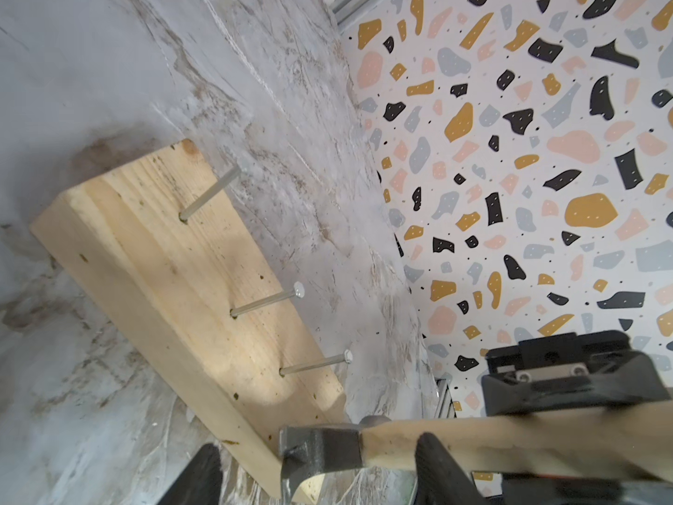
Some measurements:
Q1. Tell me how far the end effector's fingertips are from the pale rectangular wood block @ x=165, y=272. Report lengths in mm. Roughly is fine.
A1. about 95 millimetres

Q2. Move the end effector until it points at the thin grey metal nail @ x=255, y=305 — how far in each direction, sideways and vertical, in mm? Roughly is fine.
A2. left 26 millimetres and up 7 millimetres

